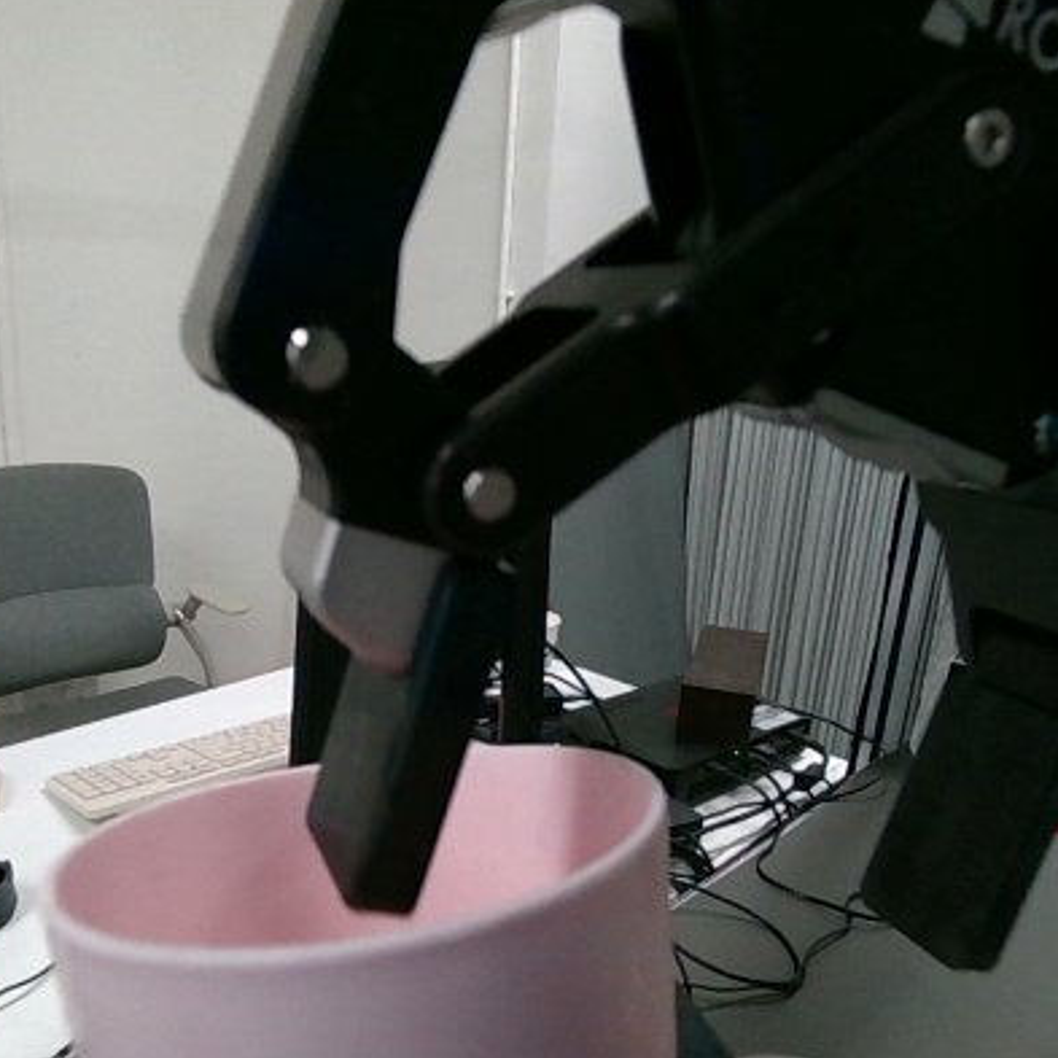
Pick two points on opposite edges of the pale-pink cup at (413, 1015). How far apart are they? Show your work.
True span ≈ 6.0 cm
Endpoints: (74, 1032), (671, 1003)
Span in pixels = √((671 − 74)² + (1032 − 1003)²) = 598 px
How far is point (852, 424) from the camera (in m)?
0.123
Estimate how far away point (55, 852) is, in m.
0.989
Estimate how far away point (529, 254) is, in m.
2.171
